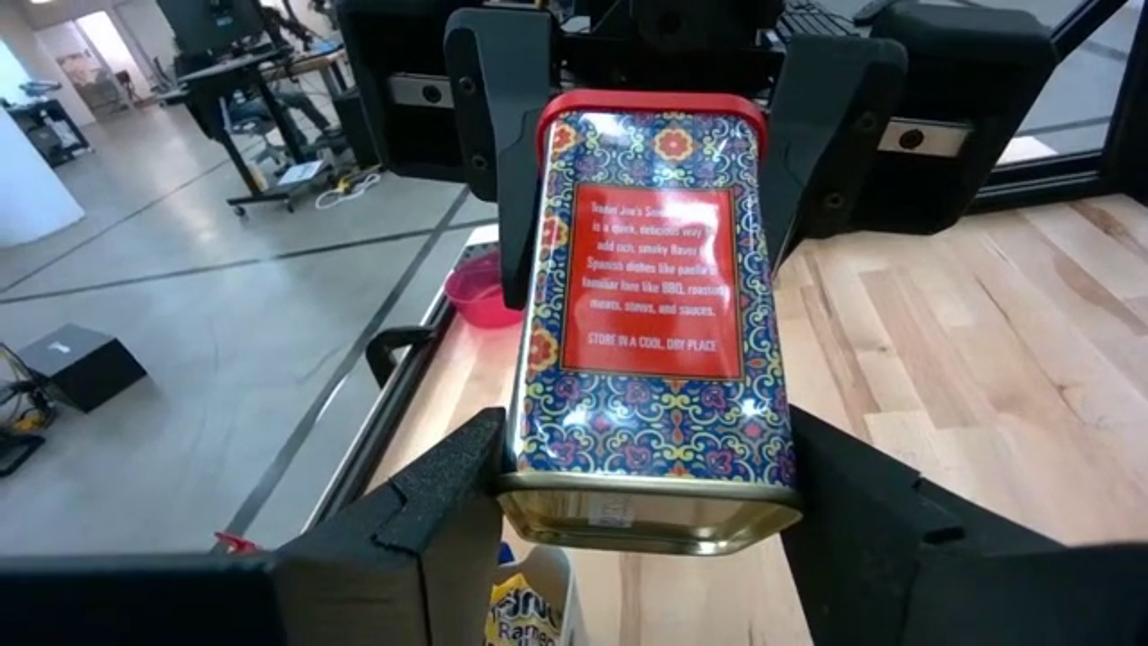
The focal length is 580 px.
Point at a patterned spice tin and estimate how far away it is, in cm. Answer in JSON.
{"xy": [652, 445], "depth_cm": 8.4}
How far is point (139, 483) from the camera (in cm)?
197.4
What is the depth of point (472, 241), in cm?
85.0
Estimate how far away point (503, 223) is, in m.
0.13
